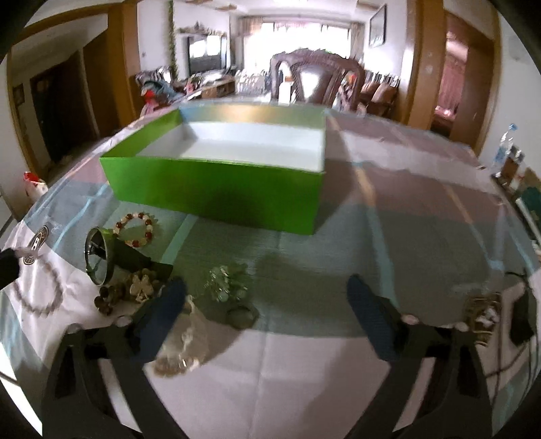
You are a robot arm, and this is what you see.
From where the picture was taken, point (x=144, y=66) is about 2193 mm away.
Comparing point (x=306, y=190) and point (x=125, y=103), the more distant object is point (x=125, y=103).
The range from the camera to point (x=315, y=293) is 161 mm.
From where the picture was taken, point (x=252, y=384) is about 109 mm away.
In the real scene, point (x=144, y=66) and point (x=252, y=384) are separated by 3822 mm, point to point.
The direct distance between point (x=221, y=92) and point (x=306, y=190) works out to 4669 mm.
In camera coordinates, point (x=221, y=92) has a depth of 3814 mm.
